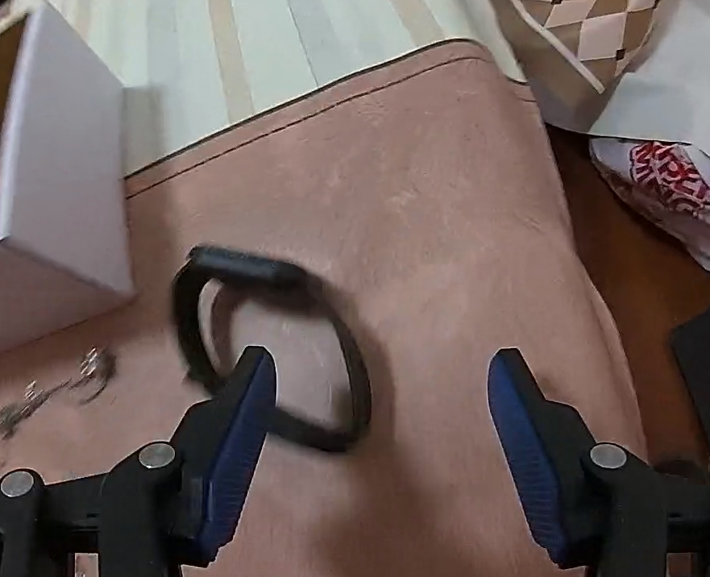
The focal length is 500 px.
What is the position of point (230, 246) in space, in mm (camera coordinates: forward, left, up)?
(182, 46, 15)

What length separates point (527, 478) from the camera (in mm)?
87

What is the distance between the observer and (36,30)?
14.5 cm

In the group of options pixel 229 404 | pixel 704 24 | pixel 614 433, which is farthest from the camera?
pixel 704 24

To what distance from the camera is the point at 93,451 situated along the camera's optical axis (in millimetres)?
172

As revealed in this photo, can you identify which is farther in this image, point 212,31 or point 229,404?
point 212,31

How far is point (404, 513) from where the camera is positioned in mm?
145

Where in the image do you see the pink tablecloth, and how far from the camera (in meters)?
(449, 248), 0.164 meters

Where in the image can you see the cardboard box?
(62, 200)

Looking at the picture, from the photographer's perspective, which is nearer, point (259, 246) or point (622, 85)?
point (259, 246)

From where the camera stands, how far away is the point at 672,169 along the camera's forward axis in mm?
402

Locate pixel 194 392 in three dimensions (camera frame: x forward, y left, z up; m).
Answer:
(0.170, 0.057, -0.038)

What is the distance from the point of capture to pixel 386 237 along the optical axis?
0.169 meters

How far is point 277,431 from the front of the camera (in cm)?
15.4

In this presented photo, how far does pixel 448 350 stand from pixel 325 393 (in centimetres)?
4.2

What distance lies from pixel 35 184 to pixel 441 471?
158 millimetres

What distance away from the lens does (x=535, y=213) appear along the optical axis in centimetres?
16.1

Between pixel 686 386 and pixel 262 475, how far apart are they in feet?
1.846

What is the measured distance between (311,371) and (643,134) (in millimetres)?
471

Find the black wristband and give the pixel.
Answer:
[271, 345]
